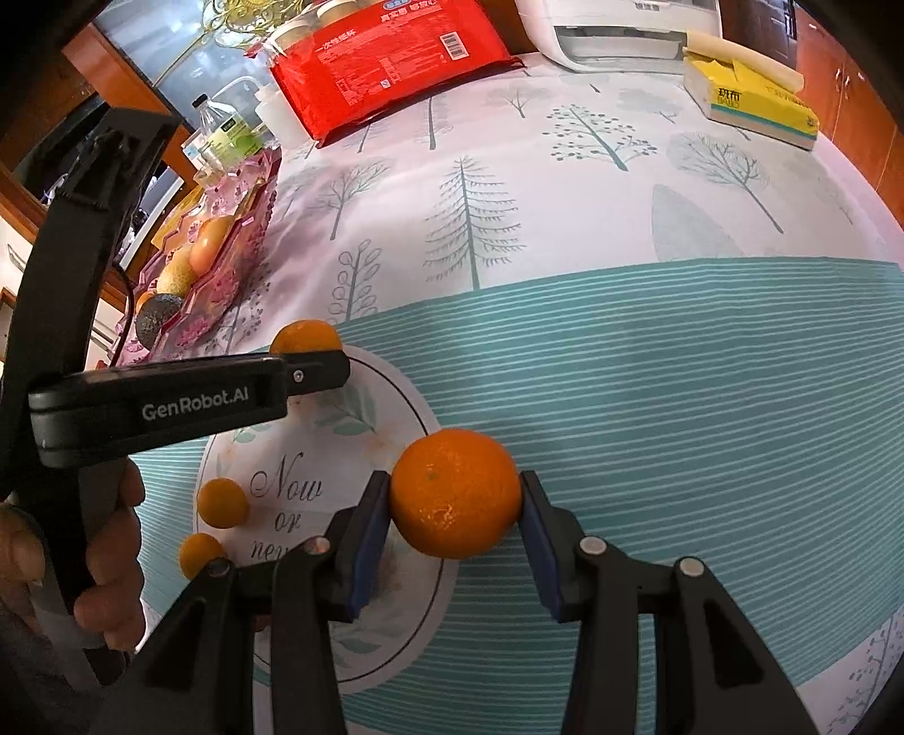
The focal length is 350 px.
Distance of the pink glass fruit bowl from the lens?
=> 18.7 centimetres from the camera.
